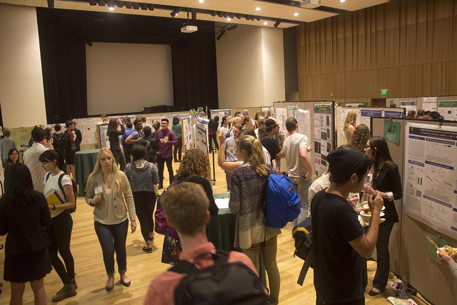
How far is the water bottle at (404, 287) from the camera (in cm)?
342.6
